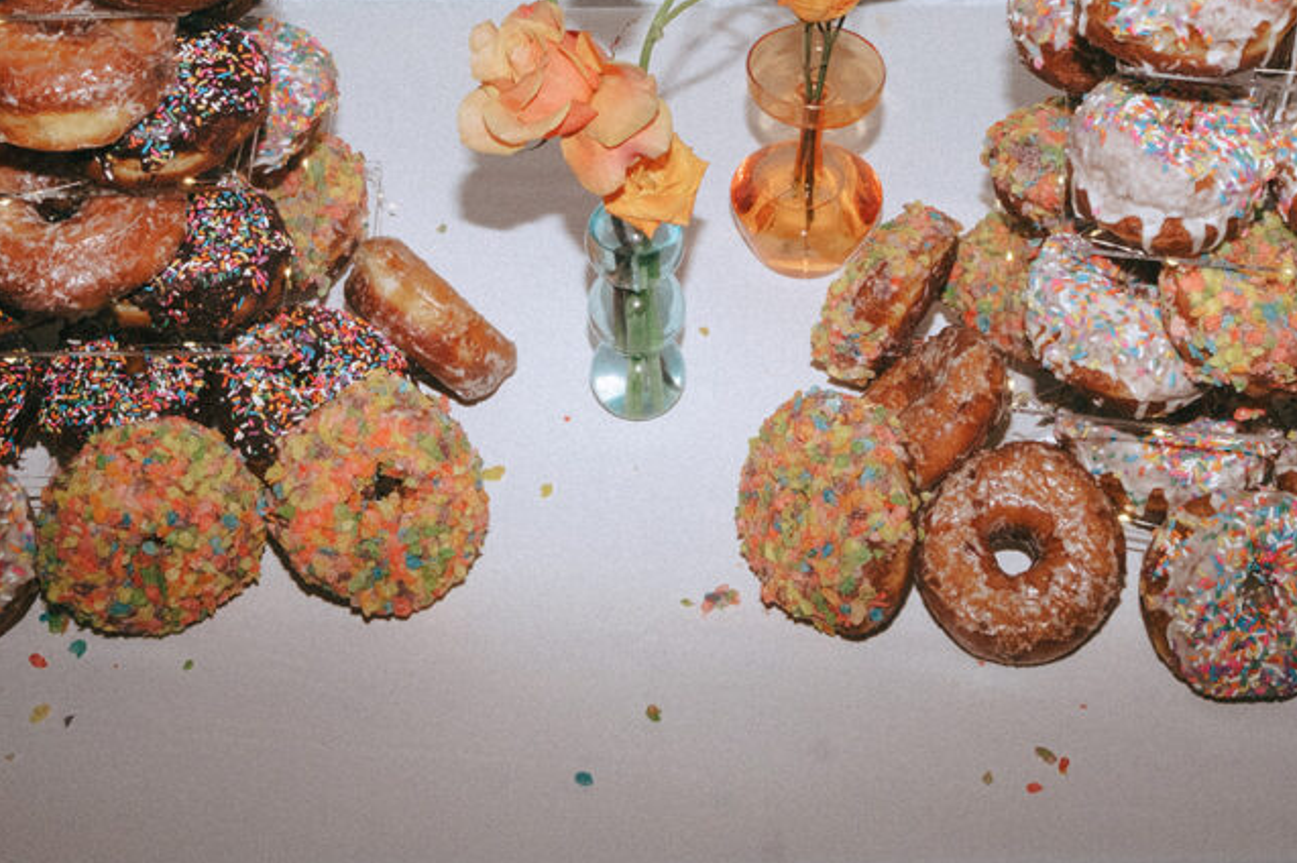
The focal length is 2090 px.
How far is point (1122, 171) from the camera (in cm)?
82.5
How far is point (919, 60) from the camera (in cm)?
115.8
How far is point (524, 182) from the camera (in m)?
1.079
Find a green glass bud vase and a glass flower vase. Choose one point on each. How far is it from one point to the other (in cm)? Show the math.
Green glass bud vase: at (634, 318), depth: about 93.8 cm
Glass flower vase: at (807, 165), depth: about 101.1 cm
Difference across the image: about 10.6 cm
Depth difference = 101.1 - 93.8 = 7.3 cm
Straight-line distance = sqrt(difference across the image^2 + depth difference^2) = sqrt(10.6^2 + 7.3^2) = 12.9 cm
